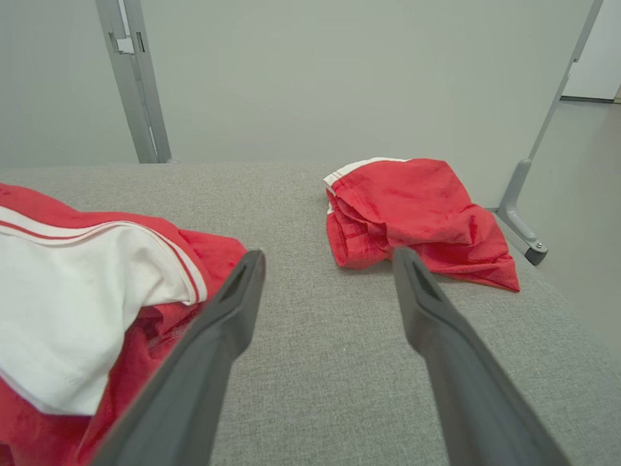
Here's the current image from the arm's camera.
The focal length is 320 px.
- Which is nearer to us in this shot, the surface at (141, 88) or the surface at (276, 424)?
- The surface at (276, 424)
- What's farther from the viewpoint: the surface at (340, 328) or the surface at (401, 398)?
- The surface at (340, 328)
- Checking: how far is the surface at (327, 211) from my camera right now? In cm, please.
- Approx. 36.3 cm
